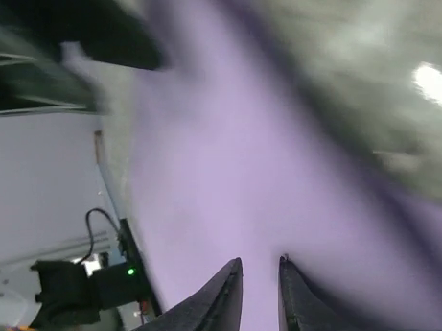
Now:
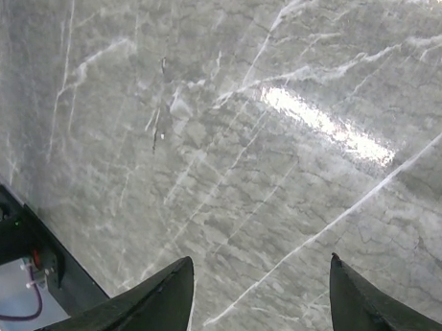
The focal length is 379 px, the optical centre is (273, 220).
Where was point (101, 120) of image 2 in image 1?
hidden
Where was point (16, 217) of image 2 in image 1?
[132, 263]
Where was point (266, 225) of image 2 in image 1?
out of view
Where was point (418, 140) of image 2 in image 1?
out of view
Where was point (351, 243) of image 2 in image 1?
out of view
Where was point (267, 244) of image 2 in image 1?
out of view
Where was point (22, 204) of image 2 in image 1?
[141, 248]
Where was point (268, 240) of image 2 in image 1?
out of view
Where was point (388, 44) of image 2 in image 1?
out of view
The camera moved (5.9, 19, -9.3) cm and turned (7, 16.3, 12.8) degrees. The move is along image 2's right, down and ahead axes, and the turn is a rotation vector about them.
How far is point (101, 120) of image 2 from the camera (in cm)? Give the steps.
Match in image 1: hidden, so can't triangulate
Depth by eye ≈ 35.4 cm
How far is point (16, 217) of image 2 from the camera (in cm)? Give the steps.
Match in image 1: (132, 263)
Lens distortion: small
Corrected for the turn = (132, 263) rotated by (-7, -16.3, -12.8) degrees = (7, 372)
Disparity in y = 372 - 217 = 155 px
Pixels from centre = 372 - 220 = 152 px
Depth = (focal length · move down - pixels from centre · move ahead) / disparity = (379 · 19 - 152 · (-9.3)) / 155 = (7201 - (-1413.6)) / 155 = 8614.6 / 155 = 55.6 cm
